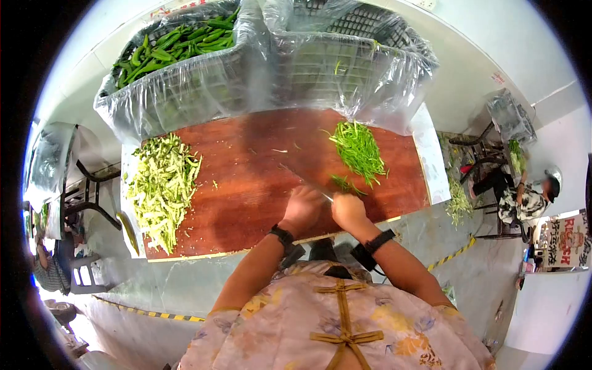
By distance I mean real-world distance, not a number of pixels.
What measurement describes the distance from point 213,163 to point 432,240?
171.9 cm

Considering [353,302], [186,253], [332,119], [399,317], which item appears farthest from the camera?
[332,119]

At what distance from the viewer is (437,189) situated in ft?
2.090

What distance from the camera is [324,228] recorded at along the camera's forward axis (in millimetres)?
510

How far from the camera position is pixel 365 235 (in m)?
0.386

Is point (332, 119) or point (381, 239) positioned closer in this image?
point (381, 239)

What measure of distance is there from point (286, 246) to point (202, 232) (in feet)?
0.778

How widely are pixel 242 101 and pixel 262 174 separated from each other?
0.224 m

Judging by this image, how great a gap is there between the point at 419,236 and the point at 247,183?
4.774 ft

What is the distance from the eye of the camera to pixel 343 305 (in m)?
0.235

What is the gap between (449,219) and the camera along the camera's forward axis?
148.2 cm

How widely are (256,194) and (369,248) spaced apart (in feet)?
1.020

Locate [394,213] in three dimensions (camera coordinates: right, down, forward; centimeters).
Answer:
(26.0, 5.5, 56.6)

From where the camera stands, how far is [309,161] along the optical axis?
1.745 ft

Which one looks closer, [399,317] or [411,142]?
[399,317]

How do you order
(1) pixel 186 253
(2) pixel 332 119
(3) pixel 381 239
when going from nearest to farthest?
(3) pixel 381 239, (1) pixel 186 253, (2) pixel 332 119

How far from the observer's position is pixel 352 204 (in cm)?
40.7

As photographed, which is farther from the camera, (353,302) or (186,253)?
(186,253)

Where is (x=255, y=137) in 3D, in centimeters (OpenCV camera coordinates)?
(-16.6, -16.9, 51.3)

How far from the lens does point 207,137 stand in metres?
0.478

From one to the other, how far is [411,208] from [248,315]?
1.906ft

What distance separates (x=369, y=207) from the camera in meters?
0.552

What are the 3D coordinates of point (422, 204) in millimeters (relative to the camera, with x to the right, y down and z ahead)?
(385, 31, 590)
